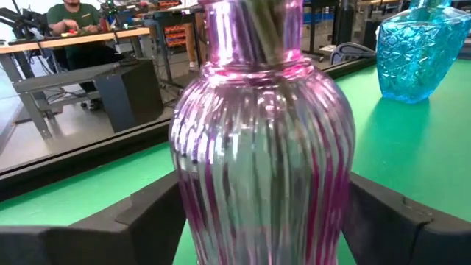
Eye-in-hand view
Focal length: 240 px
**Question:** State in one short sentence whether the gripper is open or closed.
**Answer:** The gripper is open, with its jaws spread apart.

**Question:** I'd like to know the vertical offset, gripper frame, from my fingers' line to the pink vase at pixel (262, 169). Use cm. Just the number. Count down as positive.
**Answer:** -2.2

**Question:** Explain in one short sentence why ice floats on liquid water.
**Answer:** Ice floats because it is less dense than liquid water.

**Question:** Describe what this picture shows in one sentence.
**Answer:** A shiny pink and clear ribbed vase stands between dark gripper jaws over a green surface, with a blue textured vessel to the right and a person at a workbench in the background.

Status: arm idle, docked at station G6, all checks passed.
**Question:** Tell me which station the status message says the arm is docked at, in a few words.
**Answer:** Station G6

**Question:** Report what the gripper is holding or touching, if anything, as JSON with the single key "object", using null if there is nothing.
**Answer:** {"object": "pink ribbed vase"}

